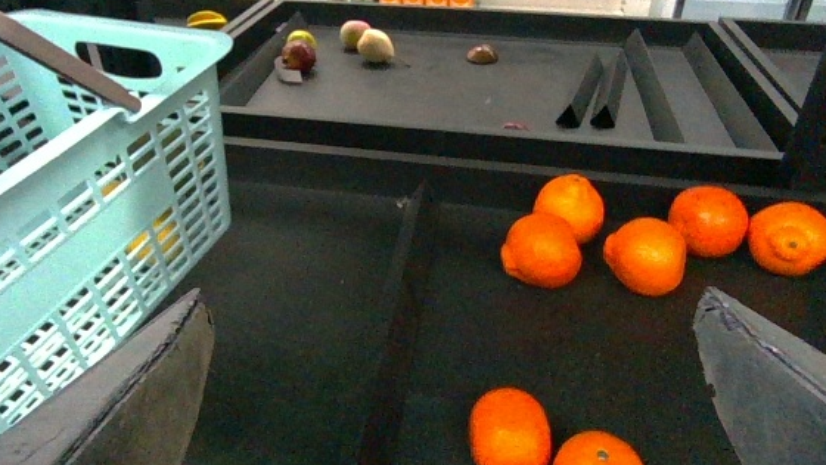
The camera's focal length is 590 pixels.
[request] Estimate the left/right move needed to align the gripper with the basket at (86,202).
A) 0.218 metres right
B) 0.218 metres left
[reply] B
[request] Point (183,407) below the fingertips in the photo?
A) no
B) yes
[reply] B
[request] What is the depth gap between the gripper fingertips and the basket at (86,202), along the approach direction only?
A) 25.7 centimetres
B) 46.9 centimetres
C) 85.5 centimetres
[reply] A
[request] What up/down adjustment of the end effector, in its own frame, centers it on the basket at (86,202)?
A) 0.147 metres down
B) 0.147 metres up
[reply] A
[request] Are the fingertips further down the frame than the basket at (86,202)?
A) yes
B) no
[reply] A
